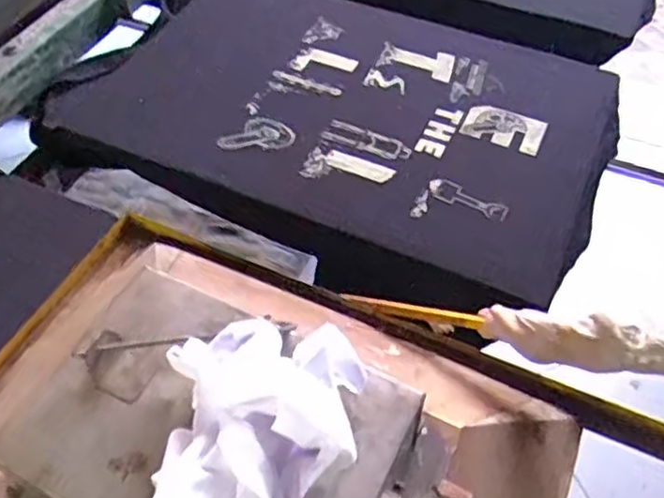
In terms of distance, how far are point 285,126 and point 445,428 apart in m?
0.439

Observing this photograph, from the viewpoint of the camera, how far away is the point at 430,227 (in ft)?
2.334

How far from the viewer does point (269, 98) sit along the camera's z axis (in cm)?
80.5

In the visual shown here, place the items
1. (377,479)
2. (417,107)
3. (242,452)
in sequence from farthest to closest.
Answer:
(417,107), (377,479), (242,452)

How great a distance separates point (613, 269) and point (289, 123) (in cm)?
158.6

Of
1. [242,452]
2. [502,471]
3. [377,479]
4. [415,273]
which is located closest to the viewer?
[242,452]

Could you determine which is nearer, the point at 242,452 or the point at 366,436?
the point at 242,452

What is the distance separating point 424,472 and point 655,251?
178.9cm

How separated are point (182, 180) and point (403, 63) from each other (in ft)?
1.059

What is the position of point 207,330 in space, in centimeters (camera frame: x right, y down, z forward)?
(-7.8, 5.1, 42.7)

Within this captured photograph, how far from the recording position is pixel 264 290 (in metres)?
0.580

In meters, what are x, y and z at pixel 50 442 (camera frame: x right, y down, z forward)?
(-0.161, 0.110, 0.391)

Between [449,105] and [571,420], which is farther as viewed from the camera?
[449,105]

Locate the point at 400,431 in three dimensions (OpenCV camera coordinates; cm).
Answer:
(3.9, 10.3, 38.7)

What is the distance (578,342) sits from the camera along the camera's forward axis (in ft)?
1.556

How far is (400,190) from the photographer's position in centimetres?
73.1

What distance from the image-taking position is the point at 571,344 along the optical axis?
1.569 feet

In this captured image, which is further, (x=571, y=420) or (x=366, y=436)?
(x=571, y=420)

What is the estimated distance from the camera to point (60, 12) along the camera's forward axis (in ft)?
2.639

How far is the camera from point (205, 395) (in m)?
0.374

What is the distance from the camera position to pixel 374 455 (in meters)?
0.381

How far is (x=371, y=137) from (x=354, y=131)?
0.022 metres

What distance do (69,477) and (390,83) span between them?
1.994 ft
